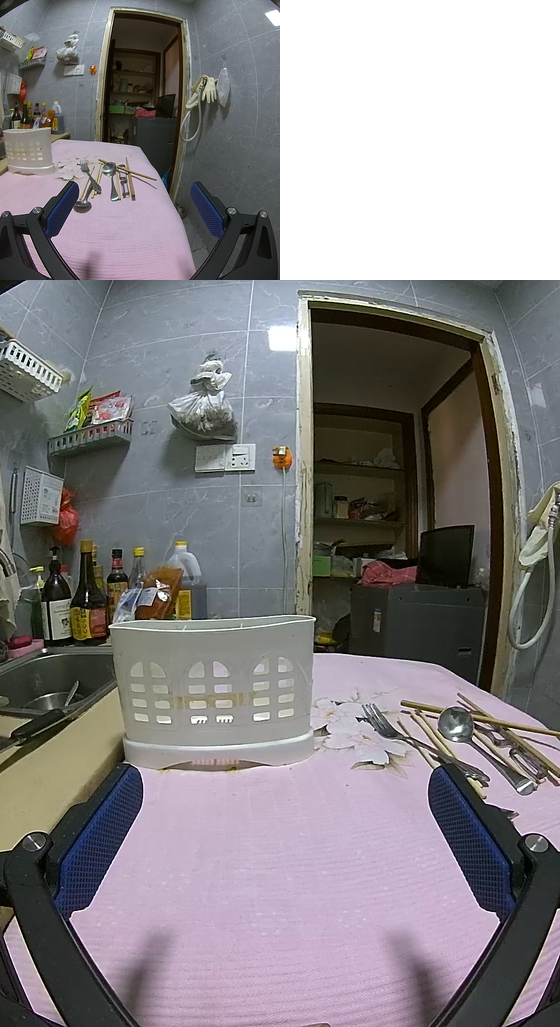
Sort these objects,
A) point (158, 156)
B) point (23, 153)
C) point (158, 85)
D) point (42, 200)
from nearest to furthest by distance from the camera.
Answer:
point (42, 200), point (23, 153), point (158, 156), point (158, 85)

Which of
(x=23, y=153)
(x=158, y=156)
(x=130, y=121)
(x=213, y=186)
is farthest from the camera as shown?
(x=130, y=121)

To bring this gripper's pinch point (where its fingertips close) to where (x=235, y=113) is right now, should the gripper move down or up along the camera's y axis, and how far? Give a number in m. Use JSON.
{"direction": "up", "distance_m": 0.204}

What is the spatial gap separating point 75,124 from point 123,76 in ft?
5.207

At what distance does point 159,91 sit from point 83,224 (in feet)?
7.349

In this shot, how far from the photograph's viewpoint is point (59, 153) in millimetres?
469

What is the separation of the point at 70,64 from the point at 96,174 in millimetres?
941

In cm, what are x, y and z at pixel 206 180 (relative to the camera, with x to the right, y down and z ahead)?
(51.4, 30.2, 89.4)

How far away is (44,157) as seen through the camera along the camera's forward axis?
0.955 feet

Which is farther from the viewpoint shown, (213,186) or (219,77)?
(213,186)

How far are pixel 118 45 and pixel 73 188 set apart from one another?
2.519 m

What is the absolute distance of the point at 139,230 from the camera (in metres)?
0.174

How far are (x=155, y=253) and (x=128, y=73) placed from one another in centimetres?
239.5

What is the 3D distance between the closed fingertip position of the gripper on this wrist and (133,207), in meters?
0.134

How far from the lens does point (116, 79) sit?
2.119 metres

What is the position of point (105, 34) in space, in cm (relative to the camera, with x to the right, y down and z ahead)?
(-27.2, -88.5, 82.3)

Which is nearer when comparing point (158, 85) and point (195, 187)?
point (195, 187)

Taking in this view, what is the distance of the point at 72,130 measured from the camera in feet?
3.074

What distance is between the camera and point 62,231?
0.140m

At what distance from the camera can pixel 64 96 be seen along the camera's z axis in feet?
2.856

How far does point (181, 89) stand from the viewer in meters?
1.089

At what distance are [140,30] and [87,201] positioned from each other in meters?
2.379

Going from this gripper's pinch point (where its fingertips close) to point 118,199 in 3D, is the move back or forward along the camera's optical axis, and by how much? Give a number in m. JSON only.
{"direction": "forward", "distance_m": 0.120}

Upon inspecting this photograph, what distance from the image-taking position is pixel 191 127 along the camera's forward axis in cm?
107.0

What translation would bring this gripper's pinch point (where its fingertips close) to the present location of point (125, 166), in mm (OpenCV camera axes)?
(-40, 43, 275)

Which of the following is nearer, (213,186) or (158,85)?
(213,186)

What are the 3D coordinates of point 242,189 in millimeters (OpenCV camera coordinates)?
(579, 266, 531)
